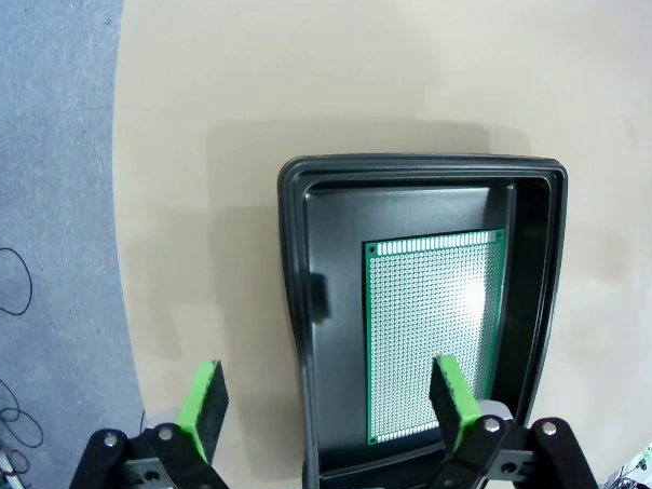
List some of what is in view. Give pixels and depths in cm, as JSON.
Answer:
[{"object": "tray", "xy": [296, 304], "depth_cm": 14.4}, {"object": "BCB", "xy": [431, 337], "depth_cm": 19.9}]

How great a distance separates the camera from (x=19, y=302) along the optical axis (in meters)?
0.861

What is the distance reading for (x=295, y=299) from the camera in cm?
14.4

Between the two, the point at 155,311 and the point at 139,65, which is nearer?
the point at 139,65

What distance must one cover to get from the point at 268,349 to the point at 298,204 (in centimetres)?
7.7

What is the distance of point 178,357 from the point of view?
0.167 m

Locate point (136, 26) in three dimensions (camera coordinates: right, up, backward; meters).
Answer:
(-0.079, 0.091, -0.132)

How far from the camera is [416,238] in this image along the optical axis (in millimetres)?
183

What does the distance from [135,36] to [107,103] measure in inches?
34.32

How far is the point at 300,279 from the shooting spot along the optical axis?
0.142 metres

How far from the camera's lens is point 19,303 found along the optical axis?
86.1 cm

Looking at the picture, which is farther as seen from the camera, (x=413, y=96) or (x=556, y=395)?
(x=556, y=395)

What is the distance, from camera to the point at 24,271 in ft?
2.784

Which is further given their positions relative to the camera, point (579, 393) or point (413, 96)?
point (579, 393)

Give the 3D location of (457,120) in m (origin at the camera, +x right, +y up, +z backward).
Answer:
(0.064, 0.061, -0.178)

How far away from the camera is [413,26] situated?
163 mm

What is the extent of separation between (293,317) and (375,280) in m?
0.052

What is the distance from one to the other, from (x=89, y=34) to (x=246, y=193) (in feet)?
3.186
